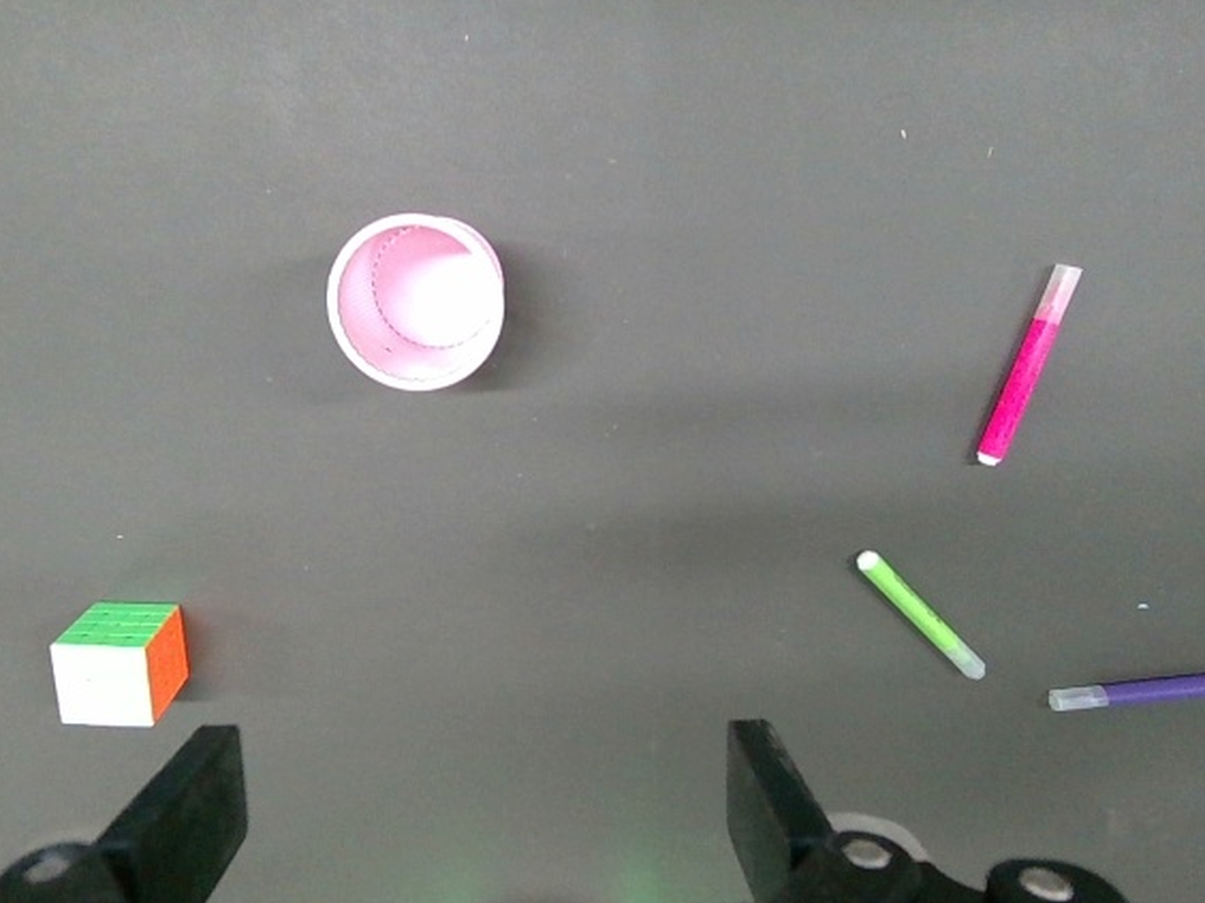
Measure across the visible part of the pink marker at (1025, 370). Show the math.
Physical size ≈ 13.0 cm
Endpoints: (987, 463), (1069, 268)
Size in the image = sqrt((1069 - 987)^2 + (463 - 268)^2) = 212 px
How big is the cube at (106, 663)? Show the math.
Physical size ≈ 8.5 cm
Endpoints: (52, 663), (186, 663)
Size in the image = 186 - 52 = 134 px
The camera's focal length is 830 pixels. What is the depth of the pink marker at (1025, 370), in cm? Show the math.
Distance from the camera = focal length * physical size / size in the image = 830 * 13.0 / 212 = 50.9 cm
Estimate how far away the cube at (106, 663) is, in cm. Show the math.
Distance from the camera = focal length * physical size / size in the image = 830 * 8.5 / 134 = 52.6 cm
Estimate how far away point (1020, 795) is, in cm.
63.8
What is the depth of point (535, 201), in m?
0.50
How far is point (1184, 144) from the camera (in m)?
0.50
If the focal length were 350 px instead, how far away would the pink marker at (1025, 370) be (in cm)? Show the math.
Distance from the camera = focal length * physical size / size in the image = 350 * 13.0 / 212 = 21.5 cm
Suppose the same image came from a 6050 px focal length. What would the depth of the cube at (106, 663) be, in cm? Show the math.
Distance from the camera = focal length * physical size / size in the image = 6050 * 8.5 / 134 = 383.8 cm
